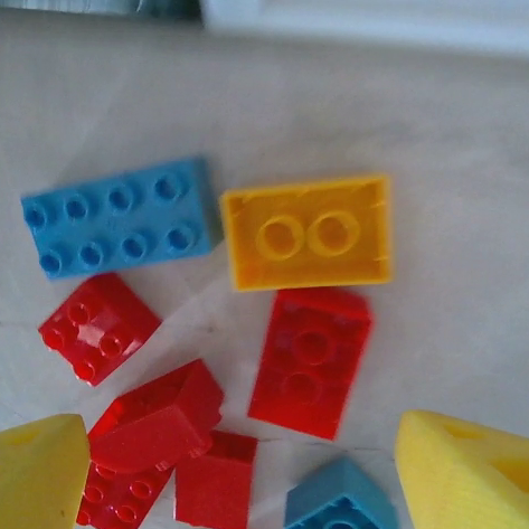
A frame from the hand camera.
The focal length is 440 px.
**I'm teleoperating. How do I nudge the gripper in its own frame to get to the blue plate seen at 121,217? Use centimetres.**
left by 3.9 centimetres / up by 2.4 centimetres / forward by 6.9 centimetres

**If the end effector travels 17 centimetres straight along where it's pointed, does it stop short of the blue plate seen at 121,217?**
no

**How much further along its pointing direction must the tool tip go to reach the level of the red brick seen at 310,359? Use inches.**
about 1.9 inches

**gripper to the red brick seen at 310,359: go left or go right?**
right

